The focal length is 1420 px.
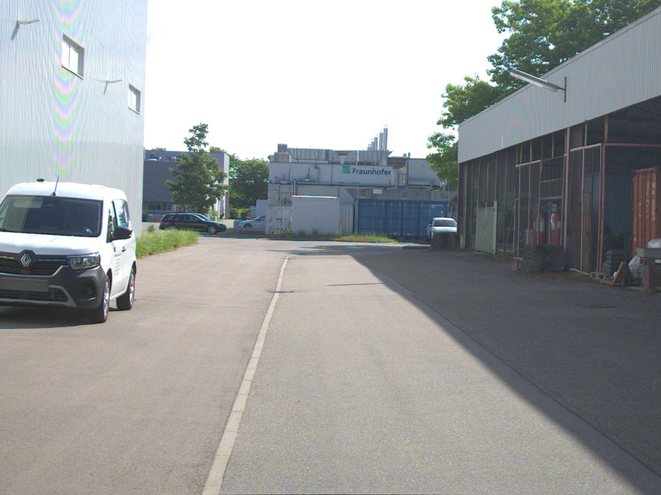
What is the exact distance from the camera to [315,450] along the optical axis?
9426 millimetres

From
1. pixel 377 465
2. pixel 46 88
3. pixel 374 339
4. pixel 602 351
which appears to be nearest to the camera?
pixel 377 465

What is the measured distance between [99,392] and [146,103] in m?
51.3

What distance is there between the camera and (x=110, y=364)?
13856 millimetres

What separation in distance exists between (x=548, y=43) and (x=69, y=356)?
55.9 metres

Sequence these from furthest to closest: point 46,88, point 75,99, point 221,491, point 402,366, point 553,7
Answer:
point 553,7 → point 75,99 → point 46,88 → point 402,366 → point 221,491

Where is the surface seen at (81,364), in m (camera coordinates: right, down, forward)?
(-2.43, 1.13, 13.79)

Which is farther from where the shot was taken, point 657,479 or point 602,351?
point 602,351

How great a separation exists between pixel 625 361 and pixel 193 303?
33.1ft

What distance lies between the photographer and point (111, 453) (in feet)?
29.6

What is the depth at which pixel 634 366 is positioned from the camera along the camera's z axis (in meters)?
14.2

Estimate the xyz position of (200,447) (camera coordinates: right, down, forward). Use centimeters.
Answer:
(-88, 134, 953)

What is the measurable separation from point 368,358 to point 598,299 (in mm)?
11381

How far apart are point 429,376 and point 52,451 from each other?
5.26 m

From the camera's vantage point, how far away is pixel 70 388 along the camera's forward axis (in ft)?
39.1

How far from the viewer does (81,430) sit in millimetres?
9876

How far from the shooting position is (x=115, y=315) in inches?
715

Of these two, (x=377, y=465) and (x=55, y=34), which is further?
(x=55, y=34)

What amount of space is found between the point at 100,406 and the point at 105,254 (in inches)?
278

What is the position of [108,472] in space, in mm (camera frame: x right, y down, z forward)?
(-1325, 1333, 8435)

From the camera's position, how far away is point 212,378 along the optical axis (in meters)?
13.2

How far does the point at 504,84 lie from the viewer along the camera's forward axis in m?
71.3

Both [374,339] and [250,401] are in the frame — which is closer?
[250,401]
